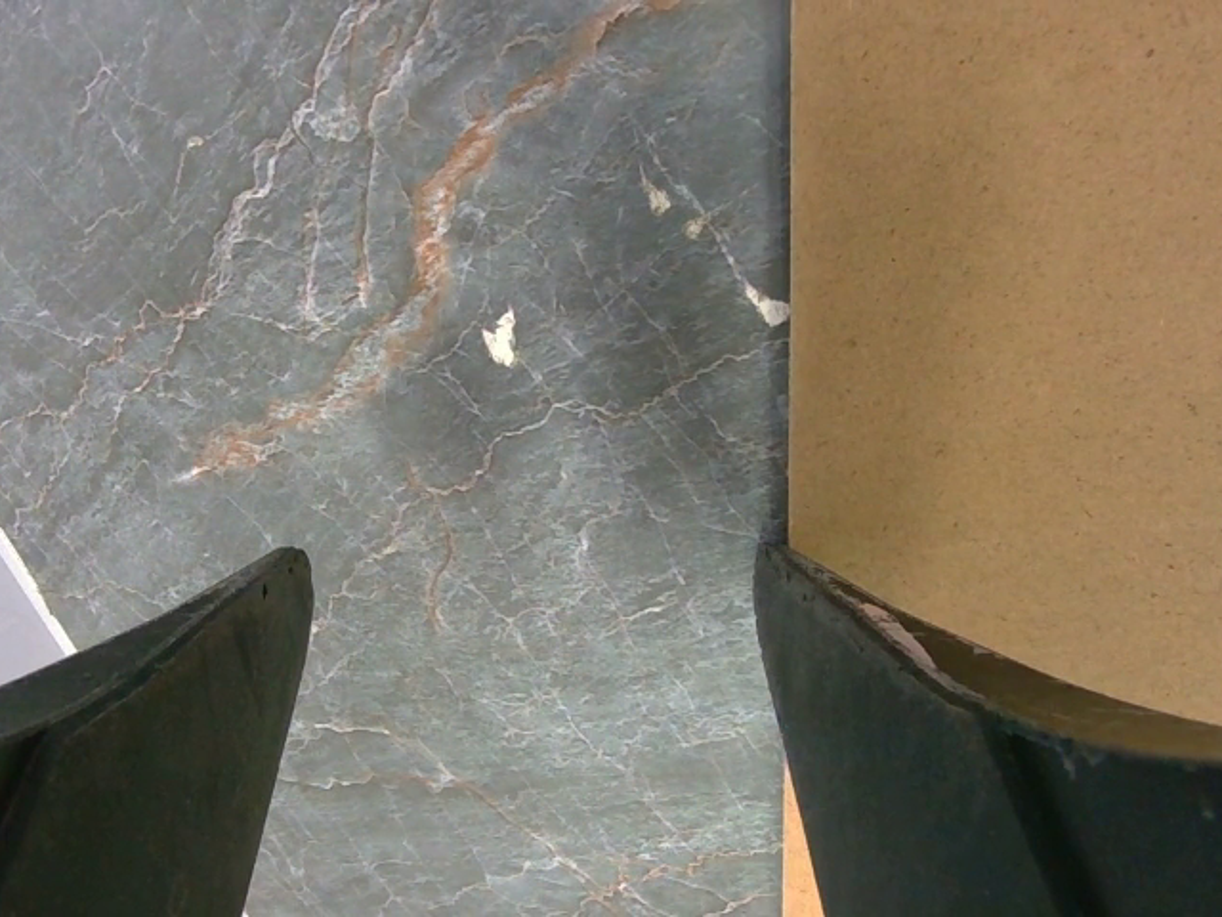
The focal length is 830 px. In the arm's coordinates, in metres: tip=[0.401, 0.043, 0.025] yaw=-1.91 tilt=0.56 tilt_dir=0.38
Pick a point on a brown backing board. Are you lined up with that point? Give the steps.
Brown backing board: pixel (1066, 447)
Spot straight below the gripper: (564, 518)
Error right in the image ≈ 0.079 m
Error up in the image ≈ 0.031 m
Image right, in the arm's axes = (cos(yaw), sin(yaw)) = (cos(-1.91), sin(-1.91)) = (-0.333, -0.943)
Image up, in the arm's axes = (-sin(yaw), cos(yaw)) = (0.943, -0.333)
Move = error right * image right + error up * image up = 0.079 * (-0.333, -0.943) + 0.031 * (0.943, -0.333) = (0.003, -0.085) m
Target = tip + move = (0.401, 0.043) + (0.003, -0.085) = (0.404, -0.042) m
Length of the move = sqrt(0.003^2 + (-0.085)^2) = 0.085 m
Lined up (within 0.02 m)? 0.085 >= 0.02, so no
